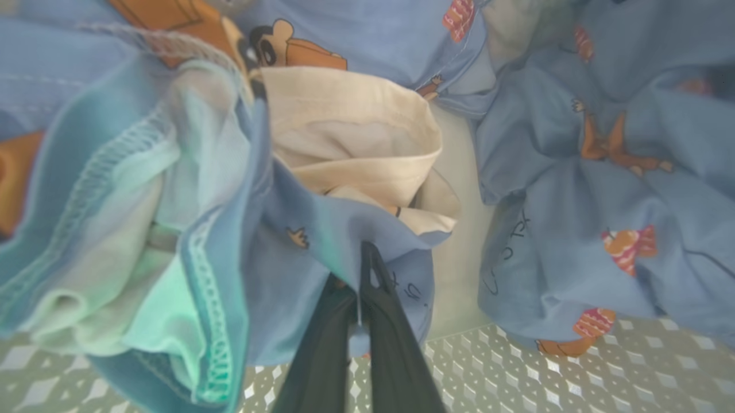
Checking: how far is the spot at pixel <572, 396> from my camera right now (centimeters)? The spot at pixel <572, 396> sits about 14 centimeters away.
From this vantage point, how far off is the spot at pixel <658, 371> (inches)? 5 inches or so.
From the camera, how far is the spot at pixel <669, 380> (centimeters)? Roughly 13 centimeters.
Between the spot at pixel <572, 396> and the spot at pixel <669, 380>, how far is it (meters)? Looks like 0.04 meters.
